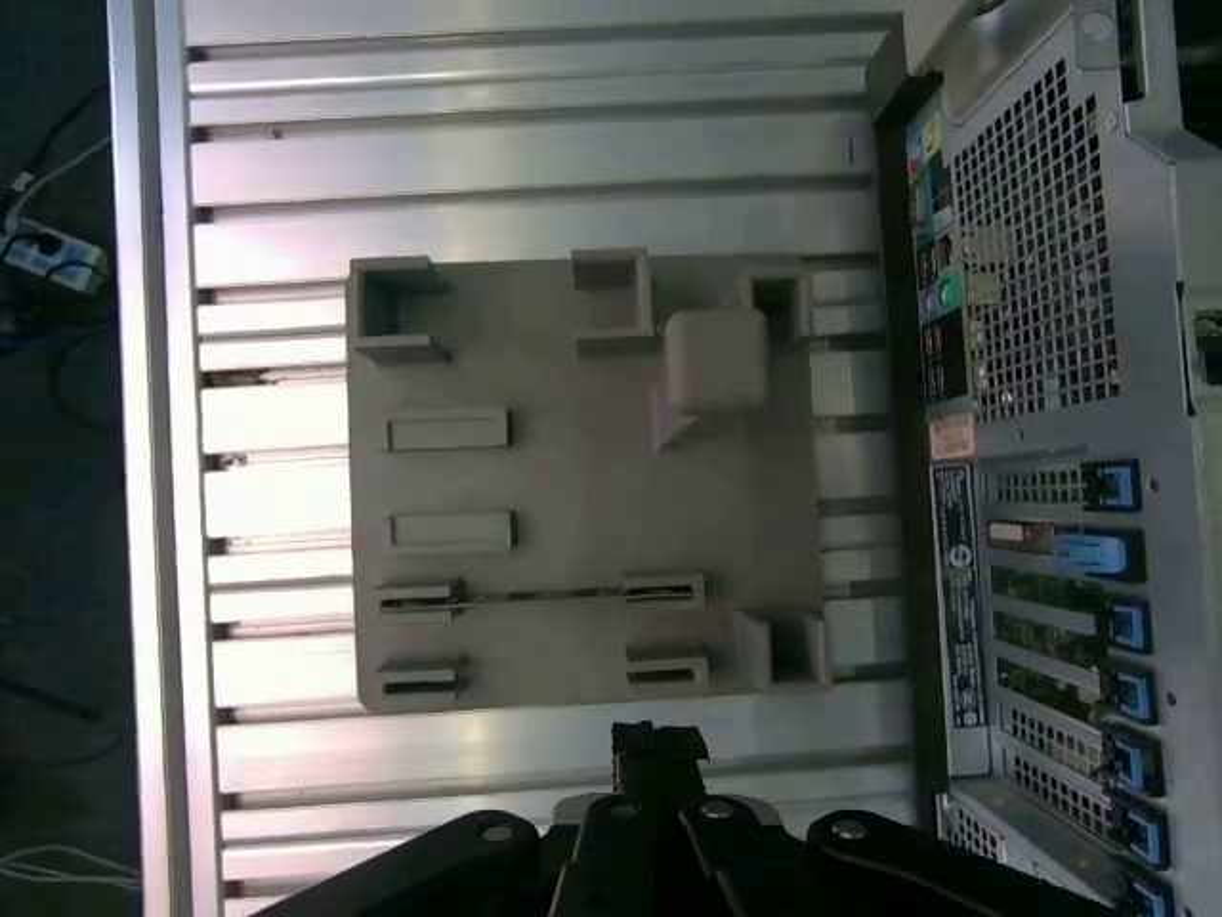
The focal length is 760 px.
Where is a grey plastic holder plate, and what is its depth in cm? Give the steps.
Position in the image: (554, 554)
Edge pixels: (352, 487), (811, 467)
Apparent size = √((811 − 352)² + (487 − 467)²) = 459 px
Actual size ≈ 21.3 cm
Distance from the camera = focal length × actual size / apparent size = 760 × 21.3 / 459 = 35.3 cm
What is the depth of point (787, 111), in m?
0.366
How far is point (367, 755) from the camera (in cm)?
35.2
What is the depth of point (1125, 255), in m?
0.214
